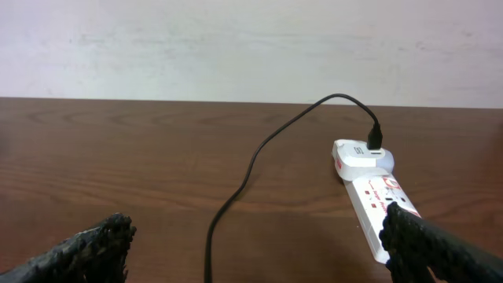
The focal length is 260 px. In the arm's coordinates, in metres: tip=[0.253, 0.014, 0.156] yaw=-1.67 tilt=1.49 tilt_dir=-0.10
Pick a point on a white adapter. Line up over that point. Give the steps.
White adapter: pixel (364, 165)
Going straight down, the gripper lands: below the image
Offset right in the image ≈ 0.145 m
Offset up in the image ≈ 0.202 m
Image right, in the arm's axes = (cos(yaw), sin(yaw)) = (cos(-1.67), sin(-1.67)) = (-0.099, -0.995)
Image up, in the arm's axes = (-sin(yaw), cos(yaw)) = (0.995, -0.099)
Move = offset right * image right + offset up * image up = 0.145 * (-0.099, -0.995) + 0.202 * (0.995, -0.099) = (0.187, -0.164) m
Goal = tip + move = (0.253, 0.014) + (0.187, -0.164) = (0.440, -0.150) m
Distance to move = sqrt(0.187^2 + (-0.164)^2) = 0.249 m
Lined up before the move (within 0.02 m)? 0.249 >= 0.02, so no
